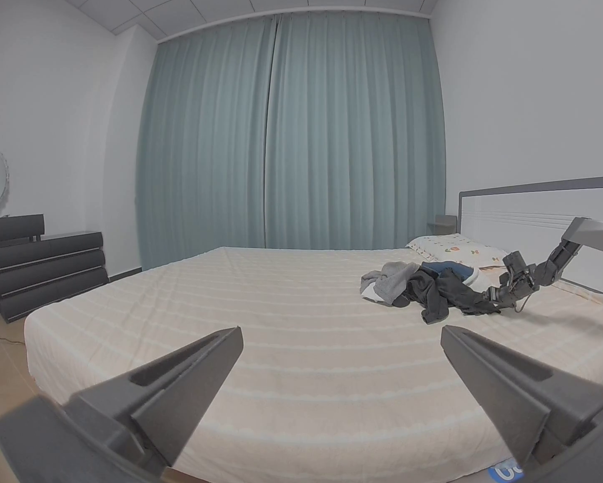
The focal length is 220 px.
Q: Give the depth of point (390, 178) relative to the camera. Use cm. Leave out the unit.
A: 177.6
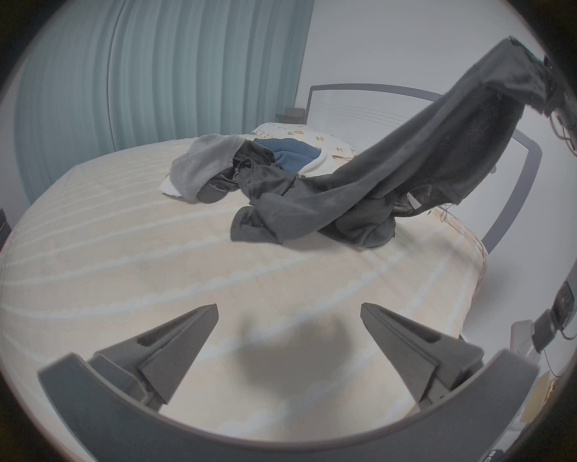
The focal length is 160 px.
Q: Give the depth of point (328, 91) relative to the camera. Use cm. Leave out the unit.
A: 85.7
